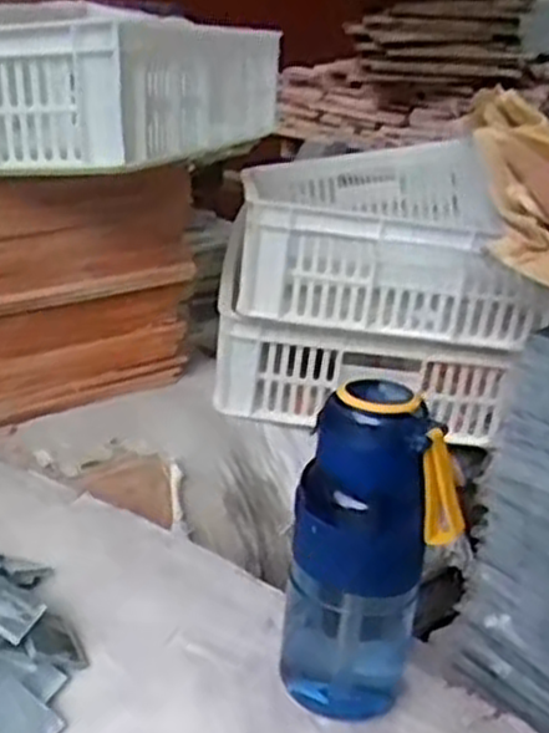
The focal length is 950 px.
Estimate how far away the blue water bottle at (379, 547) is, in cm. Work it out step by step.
Edge pixels: (411, 390), (317, 715)
Real span ≈ 22.1 cm
Span in pixels = √((411 − 317)² + (715 − 390)²) = 338 px
Depth = focal length × real span ÷ span in pixels = 950 × 22.1 ÷ 338 = 62.1 cm
